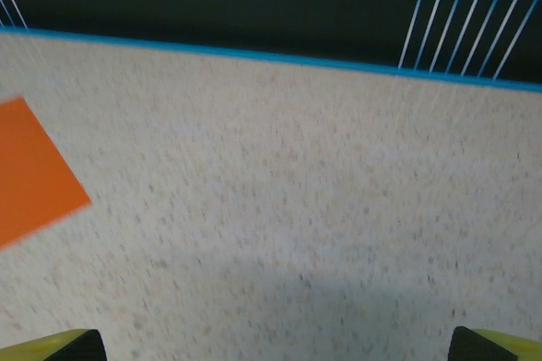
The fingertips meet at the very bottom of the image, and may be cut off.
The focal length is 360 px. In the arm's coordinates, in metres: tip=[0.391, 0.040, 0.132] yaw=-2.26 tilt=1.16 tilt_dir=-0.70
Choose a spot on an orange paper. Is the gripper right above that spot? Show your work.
Orange paper: at (28, 187)
Going straight down, the gripper lands: below the picture
Offset right in the picture ≈ -0.202 m
Offset up in the picture ≈ 0.173 m
Picture right, in the arm's axes = (cos(yaw), sin(yaw)) = (cos(-2.26), sin(-2.26)) = (-0.636, -0.772)
Picture up, in the arm's axes = (-sin(yaw), cos(yaw)) = (0.772, -0.636)
Move = offset right × picture right + offset up × picture up = -0.202 × (-0.636, -0.772) + 0.173 × (0.772, -0.636) = (0.262, 0.046) m
Target = tip + move = (0.391, 0.040) + (0.262, 0.046) = (0.653, 0.086) m
Length of the move = √(0.262² + 0.046²) = 0.266 m
Lined up (within 0.02 m)? 0.266 ≥ 0.02, so no
